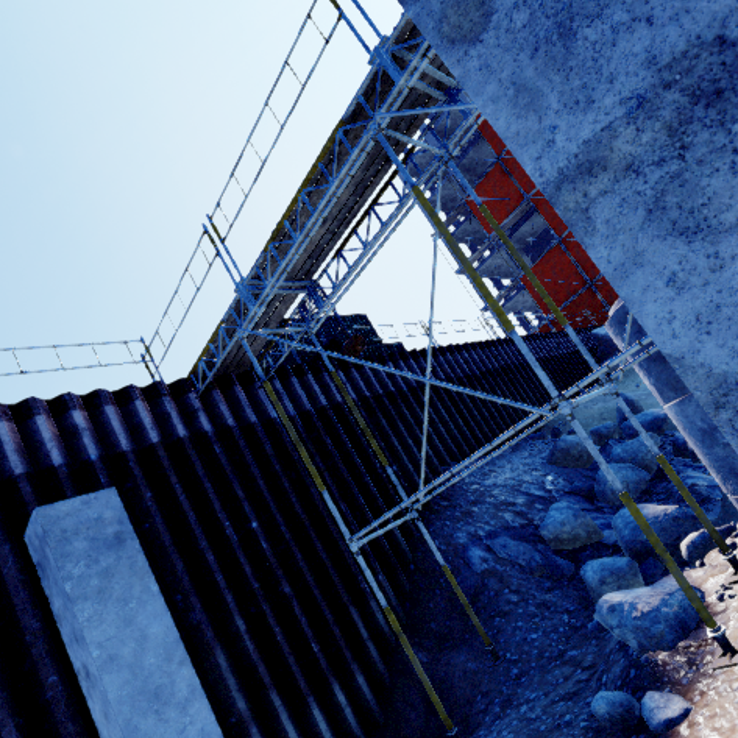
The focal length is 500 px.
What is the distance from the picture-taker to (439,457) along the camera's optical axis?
13330mm

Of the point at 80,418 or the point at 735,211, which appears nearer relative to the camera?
the point at 735,211

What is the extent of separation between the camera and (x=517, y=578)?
9.09 meters

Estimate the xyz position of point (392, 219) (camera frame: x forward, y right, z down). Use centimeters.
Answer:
(806, 40, -230)

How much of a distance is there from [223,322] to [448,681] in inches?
289

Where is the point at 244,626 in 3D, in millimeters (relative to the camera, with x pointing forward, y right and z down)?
(7905, -2002, 4193)

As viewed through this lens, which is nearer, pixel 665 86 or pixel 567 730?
pixel 665 86

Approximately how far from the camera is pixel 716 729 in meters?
3.52

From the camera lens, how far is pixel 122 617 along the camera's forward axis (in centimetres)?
398

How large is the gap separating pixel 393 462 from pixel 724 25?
11.8 meters

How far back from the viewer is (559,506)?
9.80 metres

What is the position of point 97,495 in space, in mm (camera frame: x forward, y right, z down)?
(4453, -2341, 1122)

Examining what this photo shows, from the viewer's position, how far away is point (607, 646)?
600cm

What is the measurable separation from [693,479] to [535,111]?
442 inches

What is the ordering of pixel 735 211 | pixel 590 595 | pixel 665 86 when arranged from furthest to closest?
pixel 590 595 → pixel 665 86 → pixel 735 211

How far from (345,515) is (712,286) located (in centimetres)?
1007

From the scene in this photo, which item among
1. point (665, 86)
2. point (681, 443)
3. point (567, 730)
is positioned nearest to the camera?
point (665, 86)

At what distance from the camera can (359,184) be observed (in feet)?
26.1

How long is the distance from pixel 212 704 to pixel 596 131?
340 inches

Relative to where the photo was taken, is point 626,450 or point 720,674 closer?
point 720,674

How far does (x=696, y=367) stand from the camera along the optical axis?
892 mm

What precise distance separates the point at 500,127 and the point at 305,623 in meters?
8.98

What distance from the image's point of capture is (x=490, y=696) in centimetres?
698
